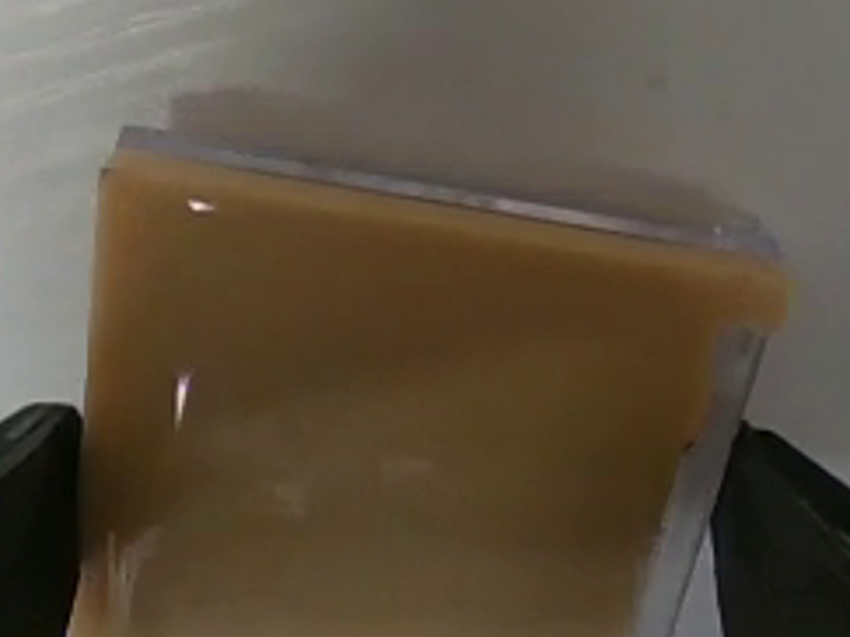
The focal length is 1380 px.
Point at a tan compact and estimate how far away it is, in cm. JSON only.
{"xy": [407, 421], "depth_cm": 13.9}
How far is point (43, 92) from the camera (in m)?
0.14
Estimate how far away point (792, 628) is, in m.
0.11
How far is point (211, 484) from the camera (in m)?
0.14
